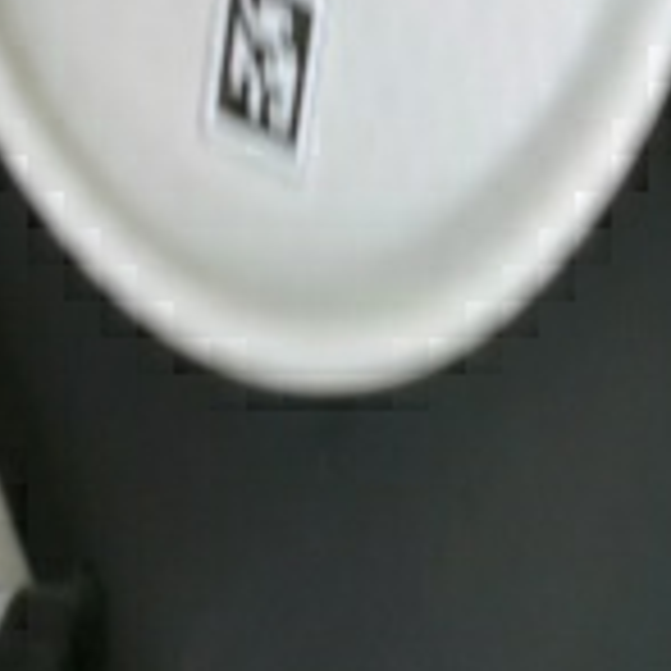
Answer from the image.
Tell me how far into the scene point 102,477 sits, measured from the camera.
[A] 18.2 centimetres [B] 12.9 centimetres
A

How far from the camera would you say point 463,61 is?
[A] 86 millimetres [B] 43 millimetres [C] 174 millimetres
C

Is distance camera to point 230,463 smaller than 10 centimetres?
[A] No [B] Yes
A

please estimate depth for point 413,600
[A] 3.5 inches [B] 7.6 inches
B

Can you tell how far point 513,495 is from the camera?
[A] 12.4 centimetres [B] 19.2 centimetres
B

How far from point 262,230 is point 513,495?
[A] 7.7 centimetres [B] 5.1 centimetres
A

